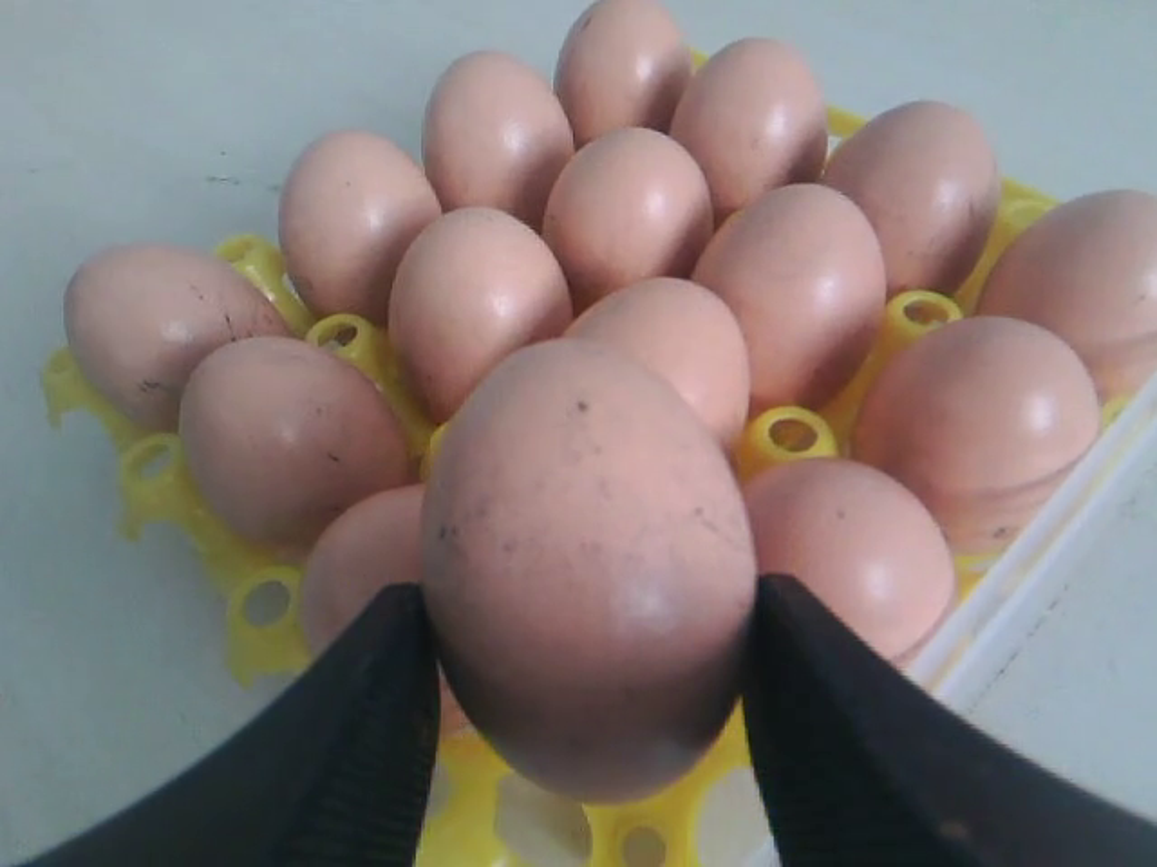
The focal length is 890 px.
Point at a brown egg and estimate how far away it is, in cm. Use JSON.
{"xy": [588, 559], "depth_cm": 9.6}
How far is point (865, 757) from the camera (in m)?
0.076
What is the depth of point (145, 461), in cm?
19.8
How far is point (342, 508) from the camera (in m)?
0.173
